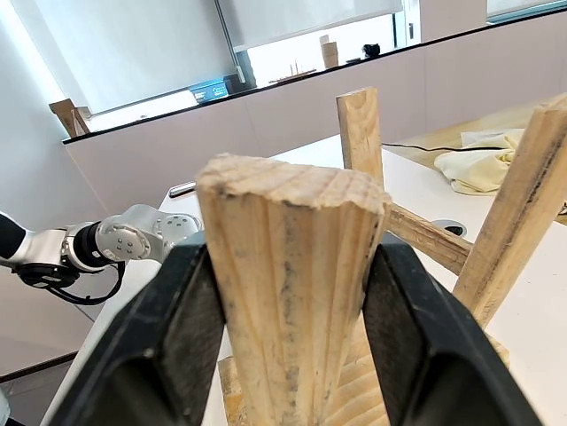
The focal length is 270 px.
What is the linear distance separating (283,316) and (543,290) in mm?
338

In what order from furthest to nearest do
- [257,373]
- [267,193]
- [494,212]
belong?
[494,212] → [257,373] → [267,193]

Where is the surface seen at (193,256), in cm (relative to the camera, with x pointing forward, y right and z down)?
(6.8, -2.4, 0.9)

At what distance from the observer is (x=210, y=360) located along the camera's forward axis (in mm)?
72

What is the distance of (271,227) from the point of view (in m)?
0.063

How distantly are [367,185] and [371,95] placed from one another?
0.577ft

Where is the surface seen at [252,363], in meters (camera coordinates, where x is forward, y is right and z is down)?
(0.088, -0.012, 0.046)

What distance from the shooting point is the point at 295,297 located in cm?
7.2

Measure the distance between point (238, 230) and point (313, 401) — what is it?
72 mm

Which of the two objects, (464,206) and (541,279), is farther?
(464,206)

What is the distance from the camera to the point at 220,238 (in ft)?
0.219

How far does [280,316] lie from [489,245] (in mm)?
122

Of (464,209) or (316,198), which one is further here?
(464,209)

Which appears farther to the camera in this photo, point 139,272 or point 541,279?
point 139,272

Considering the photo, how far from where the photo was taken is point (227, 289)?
75 millimetres

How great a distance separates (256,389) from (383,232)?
0.233ft

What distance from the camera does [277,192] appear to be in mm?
63

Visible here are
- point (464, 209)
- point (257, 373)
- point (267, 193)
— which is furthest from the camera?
point (464, 209)

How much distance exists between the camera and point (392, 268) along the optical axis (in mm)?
66

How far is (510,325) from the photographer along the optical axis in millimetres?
259

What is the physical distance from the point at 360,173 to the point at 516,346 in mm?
275

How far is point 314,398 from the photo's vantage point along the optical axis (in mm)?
95

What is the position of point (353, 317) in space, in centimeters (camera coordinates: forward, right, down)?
(8.1, 2.0, 2.8)
